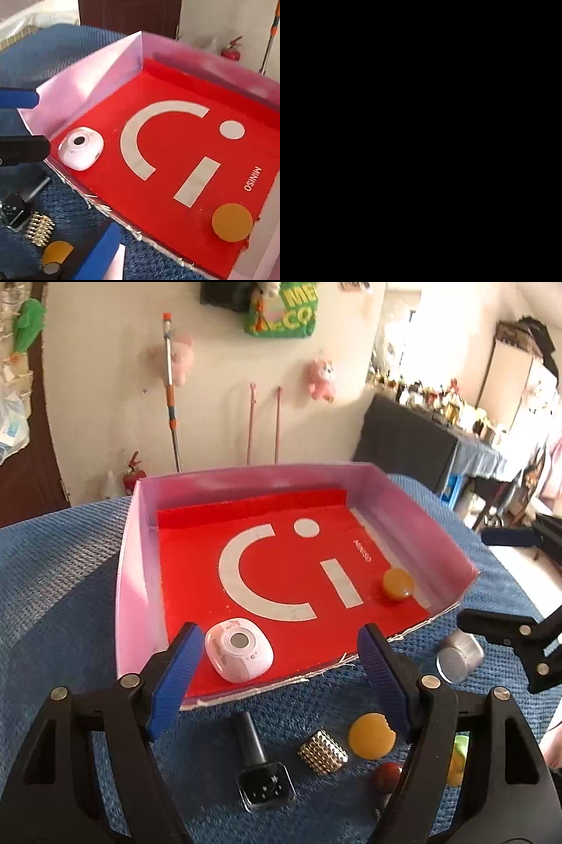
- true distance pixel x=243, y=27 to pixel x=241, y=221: 135 centimeters
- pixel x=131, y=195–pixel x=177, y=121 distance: 12 centimeters
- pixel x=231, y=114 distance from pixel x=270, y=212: 14 centimeters
